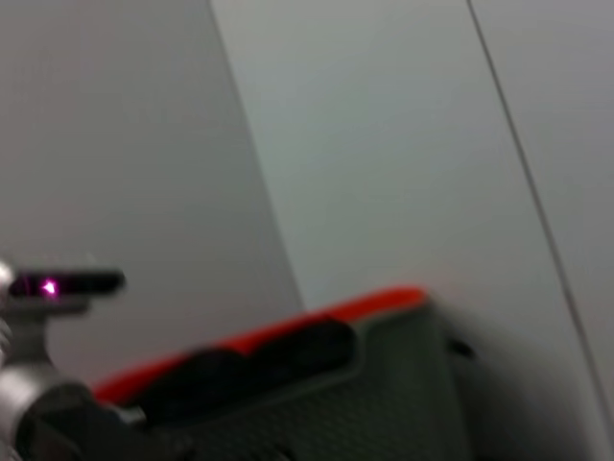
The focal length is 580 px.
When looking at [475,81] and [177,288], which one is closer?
[475,81]

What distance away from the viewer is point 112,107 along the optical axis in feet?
2.480

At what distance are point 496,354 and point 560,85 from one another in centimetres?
30.5

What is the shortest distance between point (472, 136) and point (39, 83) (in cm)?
51.9

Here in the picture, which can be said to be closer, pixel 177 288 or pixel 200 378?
pixel 200 378

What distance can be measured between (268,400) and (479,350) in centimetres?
30.9

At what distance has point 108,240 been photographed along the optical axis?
2.352ft

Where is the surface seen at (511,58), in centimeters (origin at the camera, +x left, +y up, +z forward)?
(-19.3, 16.9, 56.9)

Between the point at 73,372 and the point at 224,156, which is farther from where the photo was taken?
the point at 224,156

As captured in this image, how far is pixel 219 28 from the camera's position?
858 mm

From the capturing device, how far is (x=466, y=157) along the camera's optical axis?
0.629 meters

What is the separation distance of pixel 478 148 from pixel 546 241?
0.388 ft

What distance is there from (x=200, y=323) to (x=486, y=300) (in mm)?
356

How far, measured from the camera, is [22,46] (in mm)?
715

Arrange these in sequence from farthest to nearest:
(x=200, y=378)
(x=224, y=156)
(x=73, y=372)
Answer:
1. (x=224, y=156)
2. (x=73, y=372)
3. (x=200, y=378)

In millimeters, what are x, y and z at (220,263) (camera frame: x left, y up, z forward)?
(127, -43, 788)

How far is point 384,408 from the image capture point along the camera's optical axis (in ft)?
1.770

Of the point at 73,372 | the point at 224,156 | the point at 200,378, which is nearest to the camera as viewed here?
the point at 200,378

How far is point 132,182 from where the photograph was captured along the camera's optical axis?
2.462 ft

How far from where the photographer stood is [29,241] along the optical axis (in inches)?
26.64

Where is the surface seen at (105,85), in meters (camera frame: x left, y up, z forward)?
(0.269, 0.188, 0.756)

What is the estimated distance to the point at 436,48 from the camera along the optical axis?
1.936ft

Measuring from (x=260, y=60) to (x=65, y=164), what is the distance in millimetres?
292
